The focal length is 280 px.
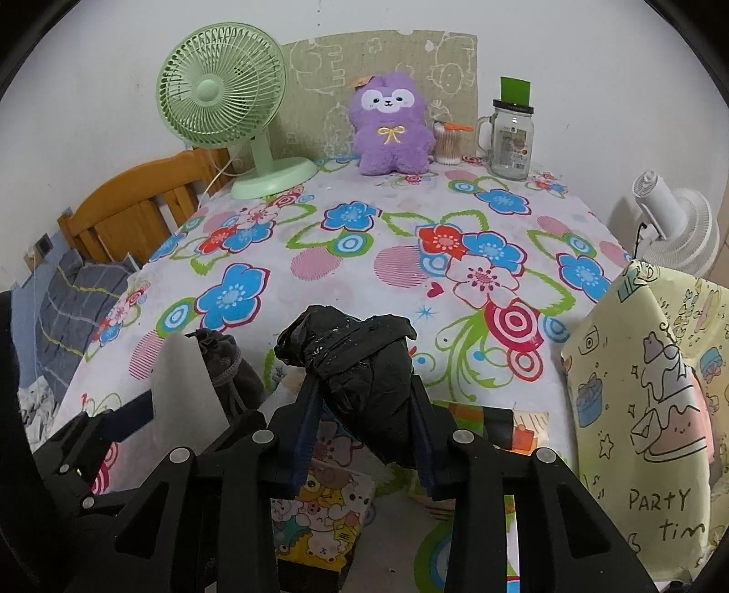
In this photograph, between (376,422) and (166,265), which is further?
(166,265)

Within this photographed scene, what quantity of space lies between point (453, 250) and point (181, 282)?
31.0cm

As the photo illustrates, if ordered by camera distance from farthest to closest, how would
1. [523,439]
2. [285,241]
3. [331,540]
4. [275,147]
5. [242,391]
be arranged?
[275,147], [285,241], [242,391], [523,439], [331,540]

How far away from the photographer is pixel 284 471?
66 millimetres

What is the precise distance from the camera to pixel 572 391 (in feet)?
0.46

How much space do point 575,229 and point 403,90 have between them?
36.0 centimetres

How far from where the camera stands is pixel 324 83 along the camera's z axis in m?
0.42

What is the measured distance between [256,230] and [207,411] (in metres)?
0.29

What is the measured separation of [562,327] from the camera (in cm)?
18.9

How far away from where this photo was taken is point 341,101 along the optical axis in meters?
0.45

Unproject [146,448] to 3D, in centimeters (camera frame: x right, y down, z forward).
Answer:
(-16.5, 10.4, 14.9)

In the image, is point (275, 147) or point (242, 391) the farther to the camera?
point (275, 147)

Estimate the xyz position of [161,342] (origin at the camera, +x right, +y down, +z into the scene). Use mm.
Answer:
(-199, 30, 225)

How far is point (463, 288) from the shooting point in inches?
9.04

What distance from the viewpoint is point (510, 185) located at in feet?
1.25

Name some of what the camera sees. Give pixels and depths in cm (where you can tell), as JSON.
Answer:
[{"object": "purple plush toy", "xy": [392, 128], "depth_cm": 38.2}, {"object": "grey drawstring pouch", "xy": [223, 365], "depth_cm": 14.9}, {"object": "crumpled black plastic bag", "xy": [364, 365], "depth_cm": 11.3}, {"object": "cotton-swab holder", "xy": [449, 146], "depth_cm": 43.0}, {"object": "cartoon-printed box", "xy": [319, 515], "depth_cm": 10.7}, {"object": "glass jar mug", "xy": [510, 142]}]

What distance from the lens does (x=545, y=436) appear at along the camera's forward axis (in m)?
0.12

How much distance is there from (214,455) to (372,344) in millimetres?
76
